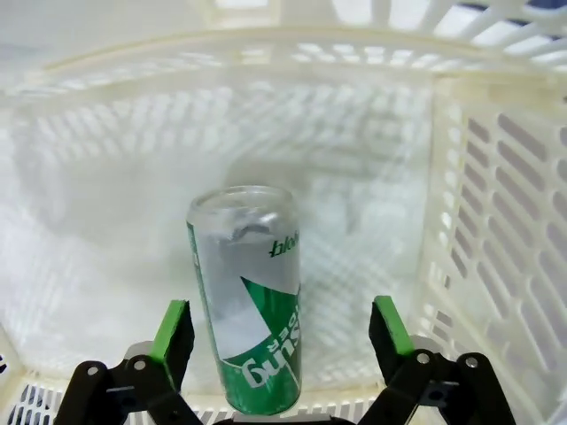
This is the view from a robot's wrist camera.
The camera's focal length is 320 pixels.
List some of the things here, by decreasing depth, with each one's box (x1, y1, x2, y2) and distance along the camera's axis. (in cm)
white plastic basket: [0, 0, 567, 425], 16.9 cm
green silver beverage can: [187, 186, 301, 415], 13.1 cm

